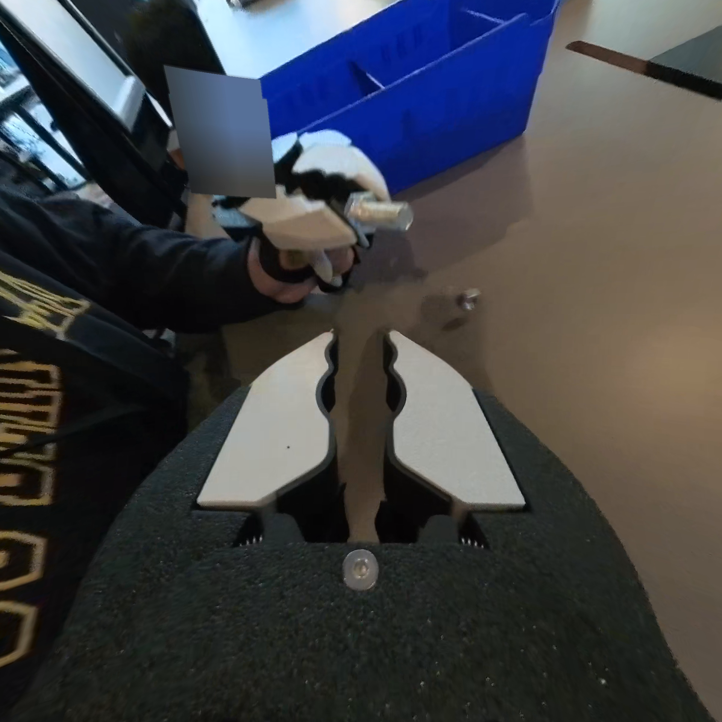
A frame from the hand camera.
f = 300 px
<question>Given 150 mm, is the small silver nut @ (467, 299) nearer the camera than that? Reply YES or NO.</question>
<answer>NO.</answer>
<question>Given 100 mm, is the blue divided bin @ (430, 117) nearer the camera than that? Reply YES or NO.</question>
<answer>NO.</answer>
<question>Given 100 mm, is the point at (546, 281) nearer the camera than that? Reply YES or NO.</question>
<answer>NO.</answer>
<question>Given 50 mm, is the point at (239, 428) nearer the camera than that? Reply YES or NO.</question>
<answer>NO.</answer>
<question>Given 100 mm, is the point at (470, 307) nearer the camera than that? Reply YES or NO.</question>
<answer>NO.</answer>
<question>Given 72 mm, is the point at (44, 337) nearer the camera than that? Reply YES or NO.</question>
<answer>NO.</answer>
